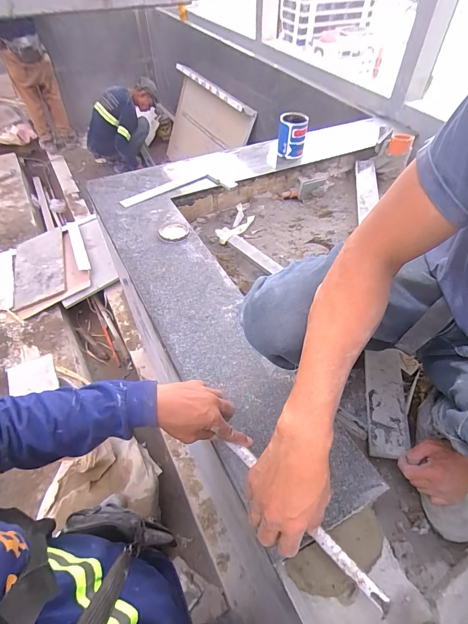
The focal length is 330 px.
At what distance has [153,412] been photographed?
449 mm

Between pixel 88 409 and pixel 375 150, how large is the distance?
1.475m

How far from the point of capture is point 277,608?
3.366ft

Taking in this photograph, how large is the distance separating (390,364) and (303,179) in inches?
34.37

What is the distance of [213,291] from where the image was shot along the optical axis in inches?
32.83

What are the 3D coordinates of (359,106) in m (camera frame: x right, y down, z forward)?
(0.608, -0.976, 1.695)

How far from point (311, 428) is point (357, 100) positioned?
1876 millimetres

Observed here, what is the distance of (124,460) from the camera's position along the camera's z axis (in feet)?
4.823

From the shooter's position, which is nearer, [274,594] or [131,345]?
[274,594]

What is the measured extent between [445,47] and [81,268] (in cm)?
218.5

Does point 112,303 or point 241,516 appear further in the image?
point 112,303

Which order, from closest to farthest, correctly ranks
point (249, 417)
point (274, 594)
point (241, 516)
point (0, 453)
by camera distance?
point (0, 453)
point (249, 417)
point (274, 594)
point (241, 516)

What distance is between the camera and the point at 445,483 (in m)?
0.512

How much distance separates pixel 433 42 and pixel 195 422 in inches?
68.58

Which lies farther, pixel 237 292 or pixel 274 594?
pixel 274 594

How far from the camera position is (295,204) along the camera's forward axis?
1345mm

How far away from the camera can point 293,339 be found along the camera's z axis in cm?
43.0

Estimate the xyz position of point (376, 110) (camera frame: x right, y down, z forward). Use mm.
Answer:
(672, -932, 1642)

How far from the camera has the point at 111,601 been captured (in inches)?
11.64

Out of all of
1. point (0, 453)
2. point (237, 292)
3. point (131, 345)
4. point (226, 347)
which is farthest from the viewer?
point (131, 345)

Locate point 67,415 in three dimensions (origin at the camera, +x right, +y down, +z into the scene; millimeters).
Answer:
(-223, 140, 431)

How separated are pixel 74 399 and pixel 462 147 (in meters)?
0.527

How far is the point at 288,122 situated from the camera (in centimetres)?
124.2
